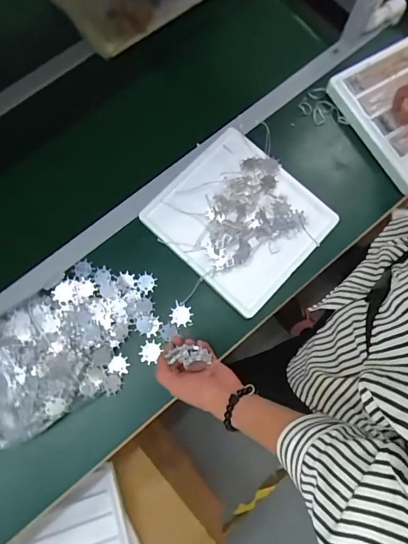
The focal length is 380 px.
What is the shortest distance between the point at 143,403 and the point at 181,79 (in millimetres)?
742

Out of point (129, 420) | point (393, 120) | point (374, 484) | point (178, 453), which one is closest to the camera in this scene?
point (374, 484)

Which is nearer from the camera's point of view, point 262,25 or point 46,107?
point 46,107

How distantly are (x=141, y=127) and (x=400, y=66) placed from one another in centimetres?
56.4

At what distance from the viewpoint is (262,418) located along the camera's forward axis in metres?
0.460

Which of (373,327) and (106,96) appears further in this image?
(106,96)

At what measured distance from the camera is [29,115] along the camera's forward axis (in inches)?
29.77

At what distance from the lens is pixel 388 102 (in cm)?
72.9

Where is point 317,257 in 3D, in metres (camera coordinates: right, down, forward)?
(0.206, -0.026, 0.685)

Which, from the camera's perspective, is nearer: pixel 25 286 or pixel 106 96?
pixel 25 286

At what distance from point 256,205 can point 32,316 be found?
0.422m

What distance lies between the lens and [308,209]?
69.6 cm

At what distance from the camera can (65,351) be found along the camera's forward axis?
600mm

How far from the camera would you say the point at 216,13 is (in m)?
0.866

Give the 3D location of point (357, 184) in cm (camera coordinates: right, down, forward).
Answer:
(28.5, -16.2, 70.0)

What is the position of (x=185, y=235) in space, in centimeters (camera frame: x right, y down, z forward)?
(-3.3, -6.5, 67.5)

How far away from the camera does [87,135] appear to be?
2.747 feet

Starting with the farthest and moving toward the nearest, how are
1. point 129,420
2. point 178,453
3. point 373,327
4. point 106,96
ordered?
point 178,453, point 106,96, point 129,420, point 373,327

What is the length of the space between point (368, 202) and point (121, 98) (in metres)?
0.561

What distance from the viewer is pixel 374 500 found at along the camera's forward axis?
0.995 feet

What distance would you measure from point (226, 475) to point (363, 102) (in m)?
1.198

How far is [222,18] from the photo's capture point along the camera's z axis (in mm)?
894

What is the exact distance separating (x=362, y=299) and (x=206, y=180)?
1.136 ft
